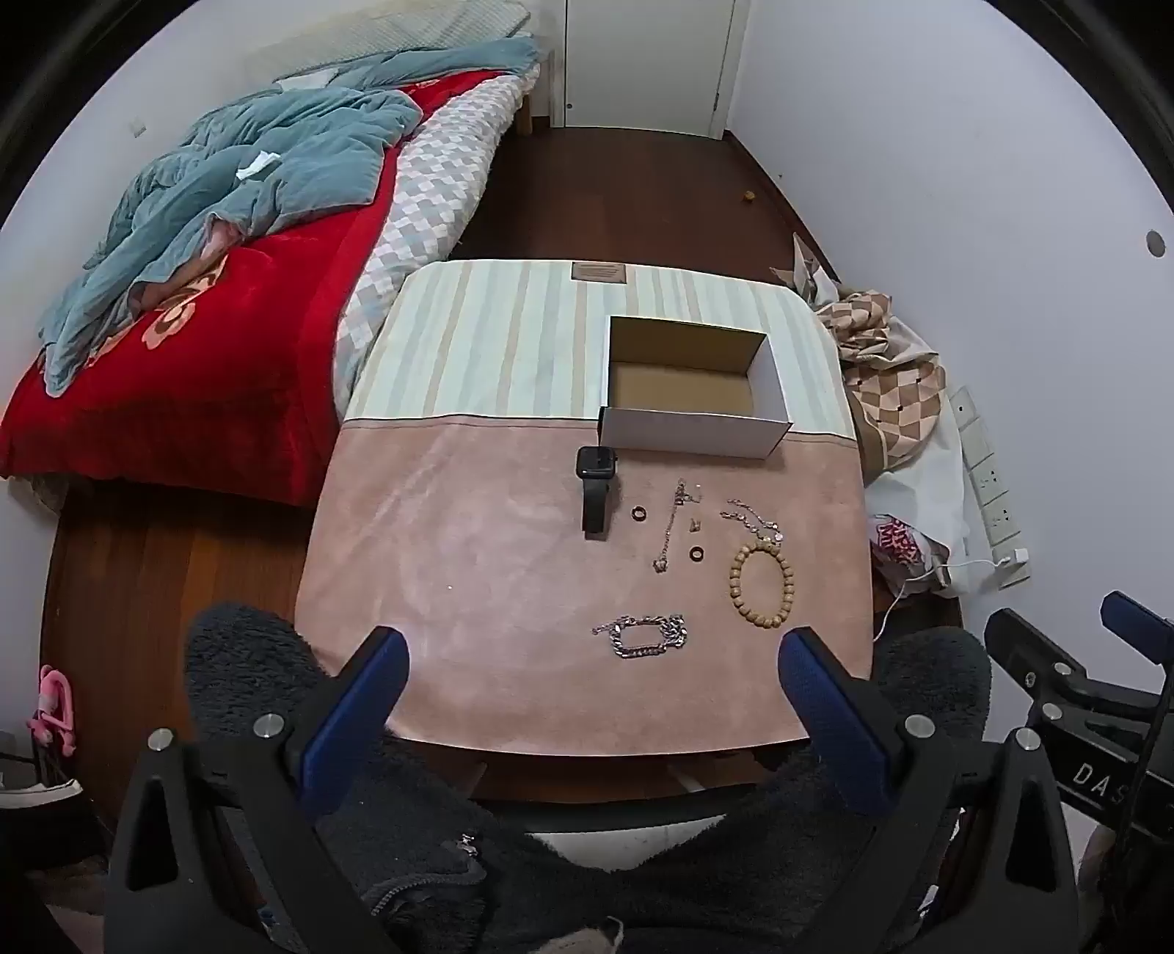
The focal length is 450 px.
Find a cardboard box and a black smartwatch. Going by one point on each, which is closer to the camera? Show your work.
Cardboard box: at (687, 389), depth ≈ 48.7 cm
Black smartwatch: at (596, 461), depth ≈ 39.3 cm
Compare the depths: 39.3 < 48.7
Closer: black smartwatch
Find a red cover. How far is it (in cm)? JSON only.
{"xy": [213, 392], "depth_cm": 45.7}
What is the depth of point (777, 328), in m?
0.539
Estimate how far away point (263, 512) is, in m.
0.861
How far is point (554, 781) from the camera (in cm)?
69.4
